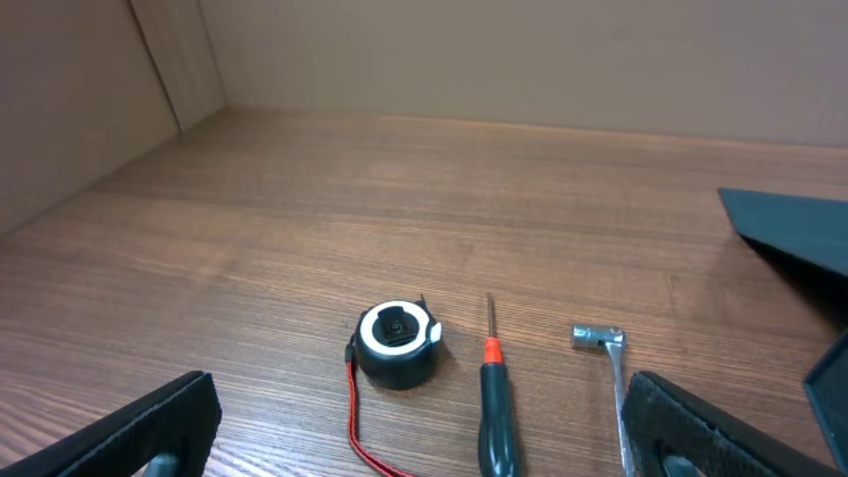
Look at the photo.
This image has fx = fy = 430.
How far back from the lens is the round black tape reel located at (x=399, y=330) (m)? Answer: Roughly 0.272 m from the viewpoint.
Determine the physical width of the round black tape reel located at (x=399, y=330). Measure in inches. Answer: Roughly 2.0 in.
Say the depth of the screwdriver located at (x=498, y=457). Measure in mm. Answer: Approximately 220 mm.
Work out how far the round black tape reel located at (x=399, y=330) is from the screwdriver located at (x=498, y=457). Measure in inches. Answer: That's roughly 3.7 in.
